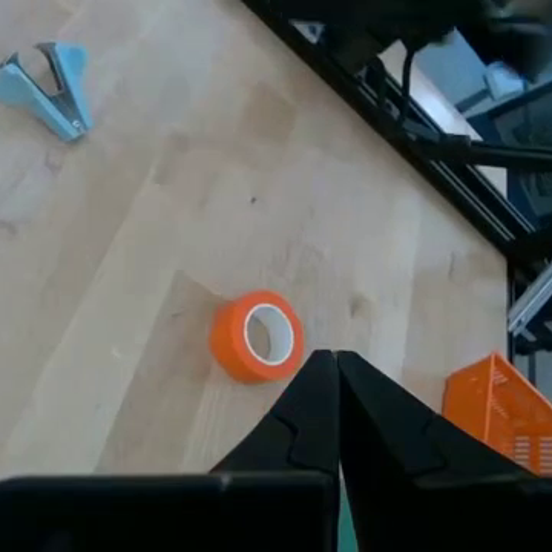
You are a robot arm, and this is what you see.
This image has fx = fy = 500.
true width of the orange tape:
6.4 cm
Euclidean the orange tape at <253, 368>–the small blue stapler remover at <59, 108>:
20.0 cm
